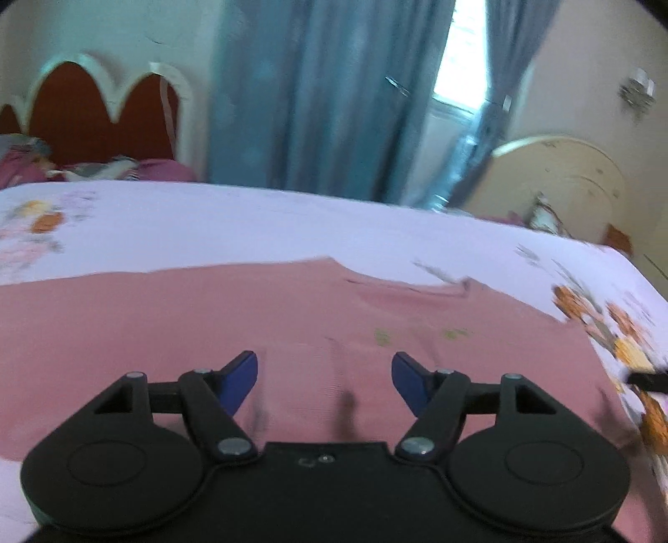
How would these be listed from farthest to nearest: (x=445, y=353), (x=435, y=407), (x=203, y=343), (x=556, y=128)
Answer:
(x=556, y=128)
(x=445, y=353)
(x=203, y=343)
(x=435, y=407)

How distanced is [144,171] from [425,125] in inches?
45.94

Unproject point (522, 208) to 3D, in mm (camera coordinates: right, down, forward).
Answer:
(1048, -400, 1411)

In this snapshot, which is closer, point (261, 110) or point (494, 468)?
point (494, 468)

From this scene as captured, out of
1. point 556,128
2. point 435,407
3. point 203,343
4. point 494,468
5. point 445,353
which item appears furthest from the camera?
point 556,128

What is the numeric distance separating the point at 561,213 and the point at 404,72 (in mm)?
1224

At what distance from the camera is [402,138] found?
1.143 m

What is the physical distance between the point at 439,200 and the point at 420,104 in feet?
1.434

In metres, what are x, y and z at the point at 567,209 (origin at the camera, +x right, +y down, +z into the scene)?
(1.416, -0.433, 1.398)

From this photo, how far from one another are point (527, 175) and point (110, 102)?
6.722ft

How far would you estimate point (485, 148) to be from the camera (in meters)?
1.168

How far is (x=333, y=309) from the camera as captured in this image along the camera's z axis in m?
0.269

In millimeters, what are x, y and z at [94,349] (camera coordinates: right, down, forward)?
(-172, 49, 179)

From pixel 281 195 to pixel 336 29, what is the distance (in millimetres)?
949

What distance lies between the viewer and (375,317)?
271 mm

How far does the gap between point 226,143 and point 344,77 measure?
542 millimetres

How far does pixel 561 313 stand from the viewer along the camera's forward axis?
359 millimetres

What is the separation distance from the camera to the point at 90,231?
30.2 centimetres

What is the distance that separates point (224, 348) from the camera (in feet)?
0.691

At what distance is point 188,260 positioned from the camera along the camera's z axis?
296 millimetres

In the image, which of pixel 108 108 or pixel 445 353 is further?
pixel 108 108

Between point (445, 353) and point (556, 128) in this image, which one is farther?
point (556, 128)

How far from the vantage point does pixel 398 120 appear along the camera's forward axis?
1115 millimetres
